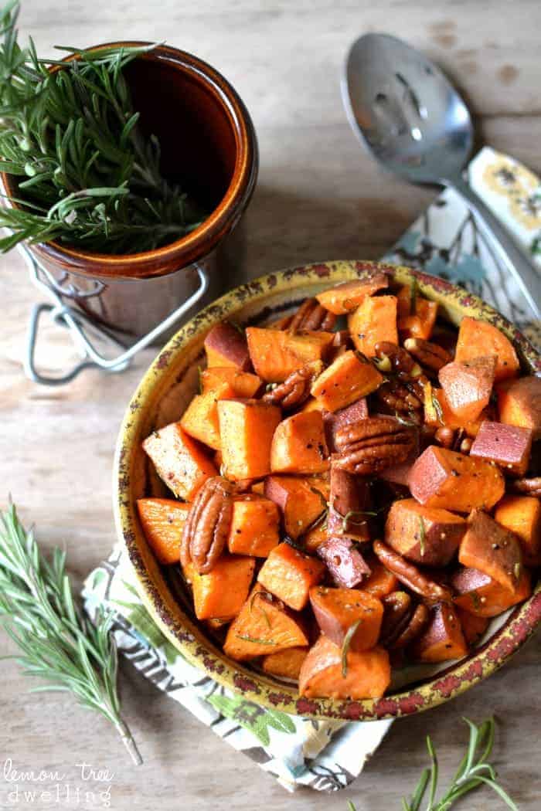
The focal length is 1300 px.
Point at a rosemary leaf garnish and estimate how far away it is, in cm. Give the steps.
Position in the image: (348, 644)
Endpoints: (342, 678), (354, 622)
Size in pixels = sqrt((354 - 342)**2 + (678 - 622)**2) = 57 px
True size ~ 1.8 cm
Distance from the camera = focal length * true size / size in pixels = 1300 * 1.8 / 57 = 41.1 cm
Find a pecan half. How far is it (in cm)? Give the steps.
Position in the image: (208, 524)
Endpoints: (195, 568), (220, 476)
Size in pixels = sqrt((220 - 195)**2 + (568 - 476)**2) = 95 px
True size ~ 3.2 cm
Distance from the camera = focal length * true size / size in pixels = 1300 * 3.2 / 95 = 43.8 cm
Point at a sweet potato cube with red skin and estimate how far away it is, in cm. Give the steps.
Position in the image: (455, 481)
Endpoints: (410, 473), (505, 489)
Size in pixels = sqrt((505 - 410)**2 + (489 - 473)**2) = 96 px
True size ~ 3.2 cm
Distance from the camera = focal length * true size / size in pixels = 1300 * 3.2 / 96 = 43.3 cm
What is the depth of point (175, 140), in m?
0.50
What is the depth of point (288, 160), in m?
0.57
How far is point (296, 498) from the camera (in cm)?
44.4
